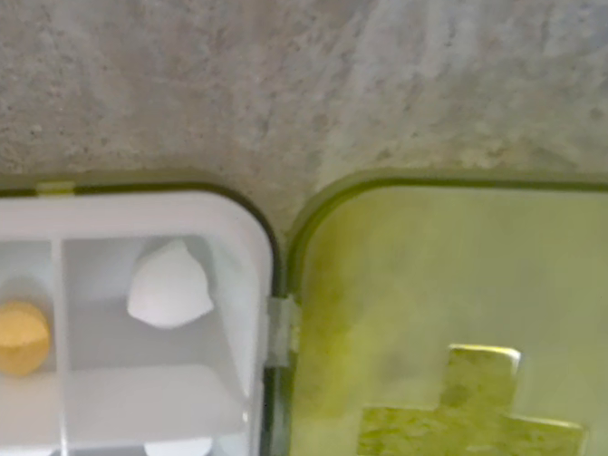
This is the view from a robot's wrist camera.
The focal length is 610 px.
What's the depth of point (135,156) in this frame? about 10.1 cm
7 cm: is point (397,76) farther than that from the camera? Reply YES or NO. YES
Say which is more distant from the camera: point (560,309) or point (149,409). point (560,309)
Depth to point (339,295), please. about 12.2 cm
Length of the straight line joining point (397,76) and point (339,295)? about 3.8 cm
